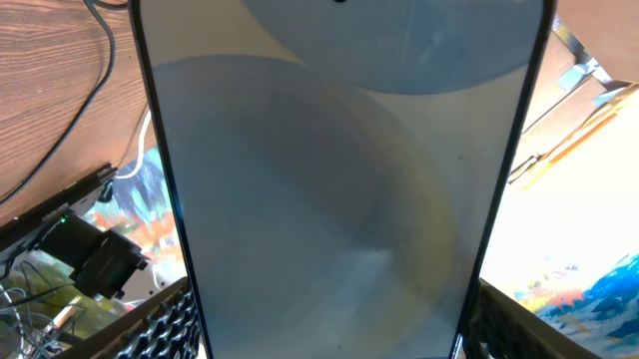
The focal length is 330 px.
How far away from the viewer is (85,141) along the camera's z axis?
0.458 meters

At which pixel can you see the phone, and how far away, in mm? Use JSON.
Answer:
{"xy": [339, 179], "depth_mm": 74}

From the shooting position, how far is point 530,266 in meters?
1.095

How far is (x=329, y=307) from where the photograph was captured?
0.089 meters

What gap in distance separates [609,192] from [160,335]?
3.948 feet

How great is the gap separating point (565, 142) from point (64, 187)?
44.12 inches

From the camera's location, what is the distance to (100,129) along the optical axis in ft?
1.558

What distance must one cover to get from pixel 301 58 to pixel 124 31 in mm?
399

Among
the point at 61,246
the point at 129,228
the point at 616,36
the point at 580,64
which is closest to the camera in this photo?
the point at 61,246

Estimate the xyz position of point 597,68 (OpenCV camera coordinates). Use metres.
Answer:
(0.661, -0.268, 0.766)

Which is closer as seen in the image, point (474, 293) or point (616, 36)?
point (474, 293)

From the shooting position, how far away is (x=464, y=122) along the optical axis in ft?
0.221

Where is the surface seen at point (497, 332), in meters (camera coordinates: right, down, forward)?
(0.039, 0.034, 0.071)

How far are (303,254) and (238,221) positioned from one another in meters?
0.018

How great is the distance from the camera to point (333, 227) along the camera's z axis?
3.11 inches

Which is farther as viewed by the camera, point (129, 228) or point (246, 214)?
point (129, 228)

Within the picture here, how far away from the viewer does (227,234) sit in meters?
0.080

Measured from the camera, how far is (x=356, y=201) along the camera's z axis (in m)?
0.076
